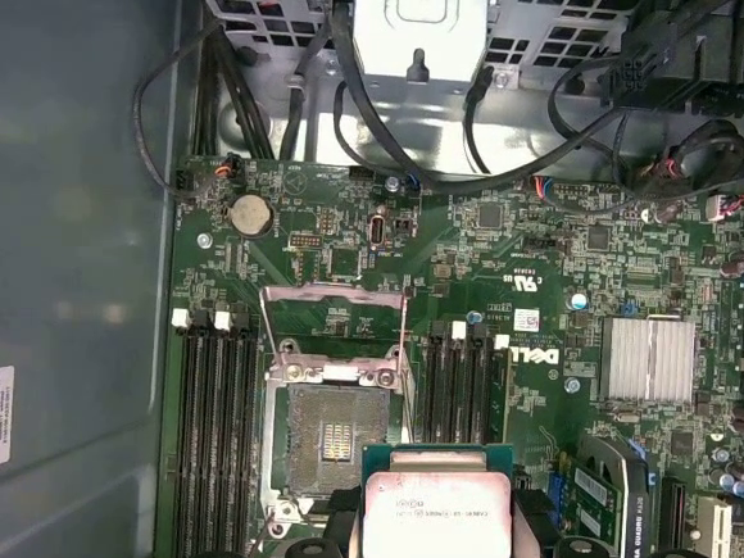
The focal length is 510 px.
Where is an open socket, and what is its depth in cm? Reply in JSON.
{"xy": [329, 435], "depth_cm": 26.3}
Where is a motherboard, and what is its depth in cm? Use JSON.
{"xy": [539, 257], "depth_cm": 27.1}
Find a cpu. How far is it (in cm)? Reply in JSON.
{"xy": [436, 538], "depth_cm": 14.3}
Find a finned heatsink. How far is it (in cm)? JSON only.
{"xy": [651, 357], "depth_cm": 26.2}
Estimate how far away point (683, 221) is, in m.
0.273
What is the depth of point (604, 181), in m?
0.285
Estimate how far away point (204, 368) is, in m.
0.261
